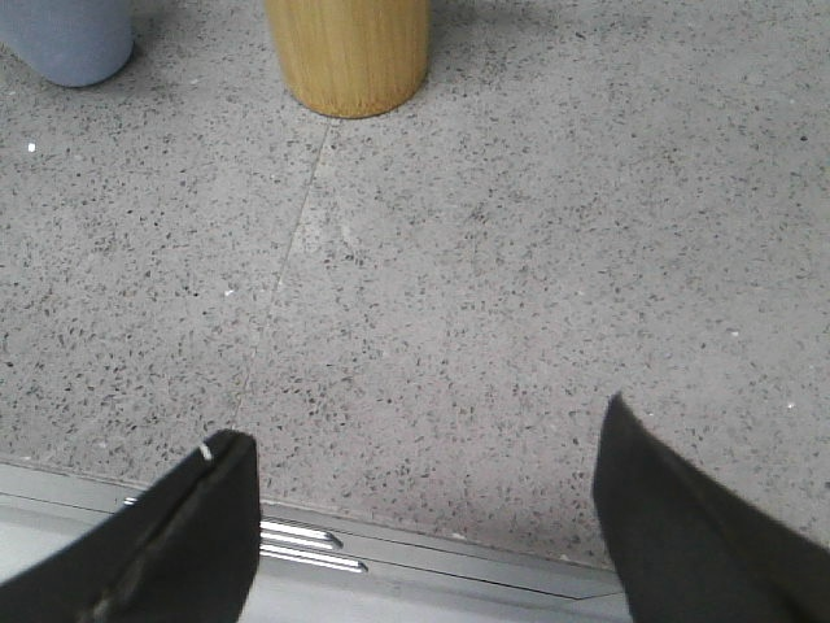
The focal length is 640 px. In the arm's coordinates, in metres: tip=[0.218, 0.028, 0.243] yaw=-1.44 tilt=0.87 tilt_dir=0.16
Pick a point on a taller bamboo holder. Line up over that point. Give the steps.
Taller bamboo holder: at (353, 55)
Spot straight below the gripper: (440, 566)
Gap right in the picture: about -0.032 m
Gap up in the picture: about 0.214 m
Picture right, in the arm's axes = (cos(yaw), sin(yaw)) = (cos(-1.44), sin(-1.44)) = (0.130, -0.991)
Picture up, in the arm's axes = (-sin(yaw), cos(yaw)) = (0.991, 0.130)
Move = gap right * picture right + gap up * picture up = -0.032 * (0.130, -0.991) + 0.214 * (0.991, 0.130) = (0.208, 0.060) m
Goal = tip + move = (0.218, 0.028) + (0.208, 0.060) = (0.426, 0.088) m
Distance to move = sqrt(0.208^2 + 0.060^2) = 0.216 m
Lined up already (within 0.02 m)? 0.216 >= 0.02, so no
